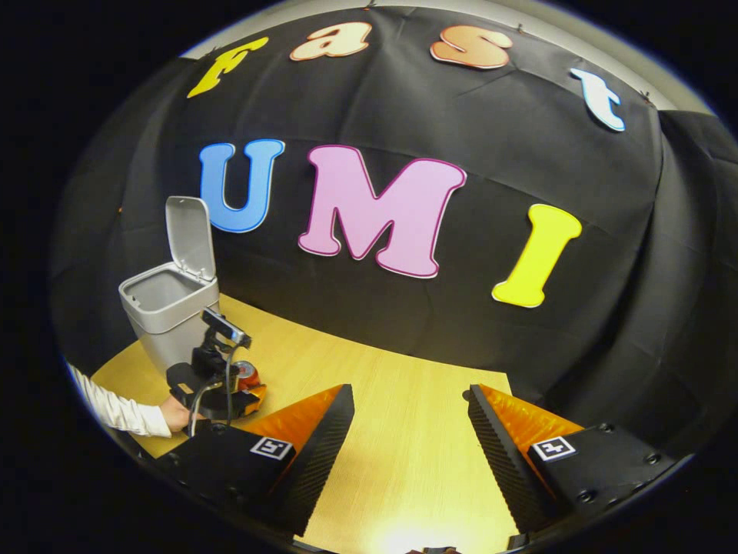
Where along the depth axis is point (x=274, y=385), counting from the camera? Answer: 56.5 cm
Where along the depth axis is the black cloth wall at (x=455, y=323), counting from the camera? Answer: 72.1 cm
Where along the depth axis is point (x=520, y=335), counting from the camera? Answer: 68.4 cm
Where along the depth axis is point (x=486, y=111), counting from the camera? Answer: 44.9 cm
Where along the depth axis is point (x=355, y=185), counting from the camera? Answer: 60.7 cm
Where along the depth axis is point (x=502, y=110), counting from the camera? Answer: 43.5 cm
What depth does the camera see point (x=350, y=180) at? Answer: 60.4 cm
